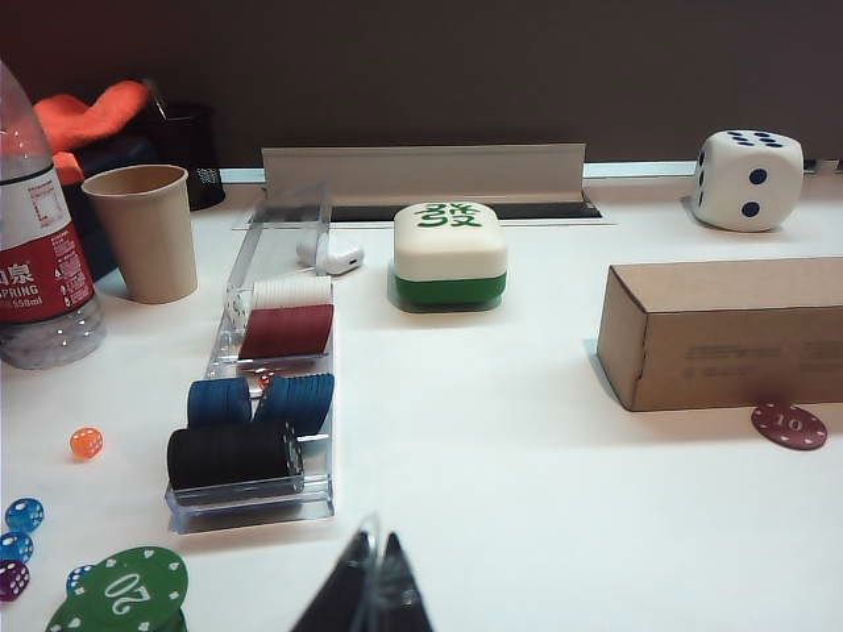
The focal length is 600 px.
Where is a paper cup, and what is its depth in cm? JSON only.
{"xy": [138, 200], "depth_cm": 42.8}
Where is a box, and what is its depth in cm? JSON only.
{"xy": [709, 335], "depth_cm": 33.3}
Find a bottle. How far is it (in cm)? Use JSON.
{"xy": [50, 316], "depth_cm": 38.5}
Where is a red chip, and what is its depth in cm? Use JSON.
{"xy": [785, 424], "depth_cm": 34.1}
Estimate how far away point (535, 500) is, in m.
0.297
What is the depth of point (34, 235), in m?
0.361
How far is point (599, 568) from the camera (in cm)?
26.4
